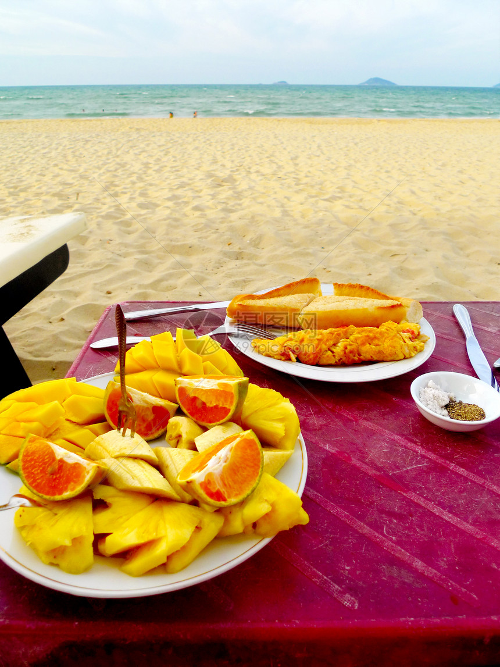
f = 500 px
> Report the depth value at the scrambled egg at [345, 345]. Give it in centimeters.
Around 59.9 centimeters.
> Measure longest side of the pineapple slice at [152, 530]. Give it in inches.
Around 2.8 inches.
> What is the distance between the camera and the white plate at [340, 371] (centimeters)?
Around 56.8 centimeters.
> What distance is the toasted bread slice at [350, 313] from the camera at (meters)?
Around 0.673 meters.
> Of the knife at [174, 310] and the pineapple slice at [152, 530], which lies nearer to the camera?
The pineapple slice.
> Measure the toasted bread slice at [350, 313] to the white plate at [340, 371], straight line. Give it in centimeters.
Around 13.0 centimeters.
